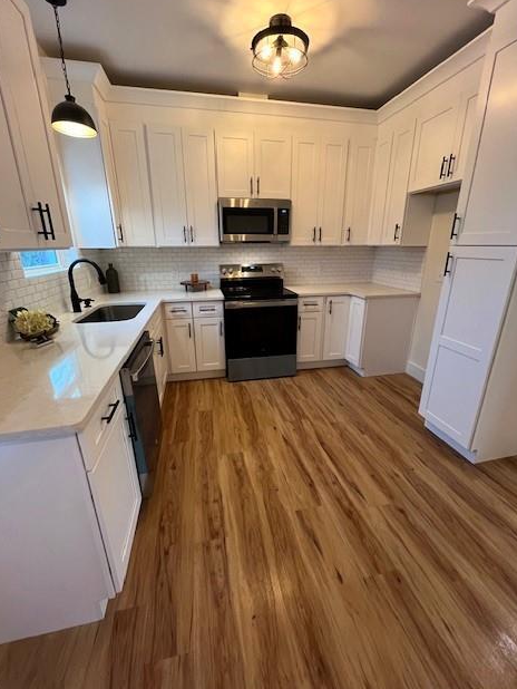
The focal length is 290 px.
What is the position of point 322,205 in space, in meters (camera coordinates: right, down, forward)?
(0.71, -1.54, 3.17)

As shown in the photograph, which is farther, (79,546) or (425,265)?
(425,265)

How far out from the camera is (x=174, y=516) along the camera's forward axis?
1.60m

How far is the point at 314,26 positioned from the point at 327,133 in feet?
3.61

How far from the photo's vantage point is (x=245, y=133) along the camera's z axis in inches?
111

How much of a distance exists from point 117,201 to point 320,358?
103 inches

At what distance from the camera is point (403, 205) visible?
278 cm

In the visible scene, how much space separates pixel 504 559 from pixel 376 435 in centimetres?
98

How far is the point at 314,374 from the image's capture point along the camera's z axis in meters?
3.33

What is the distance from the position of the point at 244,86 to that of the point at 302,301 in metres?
2.12

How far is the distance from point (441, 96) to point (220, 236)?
7.12ft

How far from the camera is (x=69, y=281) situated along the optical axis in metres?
2.22

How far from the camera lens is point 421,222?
2.85 metres

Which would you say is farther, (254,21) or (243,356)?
(243,356)

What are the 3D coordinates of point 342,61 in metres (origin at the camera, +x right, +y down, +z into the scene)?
(0.68, -2.30, 2.31)

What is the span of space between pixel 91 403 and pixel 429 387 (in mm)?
2262

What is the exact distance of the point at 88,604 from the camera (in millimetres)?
1138

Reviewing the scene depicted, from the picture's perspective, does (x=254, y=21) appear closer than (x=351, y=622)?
No

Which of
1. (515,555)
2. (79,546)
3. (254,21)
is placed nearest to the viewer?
(79,546)

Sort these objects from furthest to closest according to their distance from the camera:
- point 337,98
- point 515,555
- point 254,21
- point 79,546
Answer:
point 337,98 → point 254,21 → point 515,555 → point 79,546

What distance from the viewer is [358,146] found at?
3049 mm

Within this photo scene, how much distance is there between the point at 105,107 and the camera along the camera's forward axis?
8.21 feet

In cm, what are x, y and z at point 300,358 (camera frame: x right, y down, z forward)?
(48, 16, 330)
